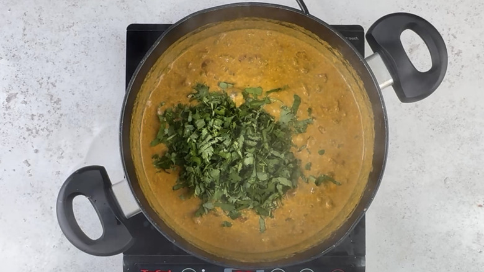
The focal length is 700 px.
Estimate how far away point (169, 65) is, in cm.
77.8
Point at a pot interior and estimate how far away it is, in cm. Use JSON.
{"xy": [267, 71], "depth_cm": 78.3}
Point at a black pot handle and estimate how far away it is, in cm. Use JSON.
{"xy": [102, 207], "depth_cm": 74.4}
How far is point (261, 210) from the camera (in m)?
0.76
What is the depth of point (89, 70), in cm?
84.5
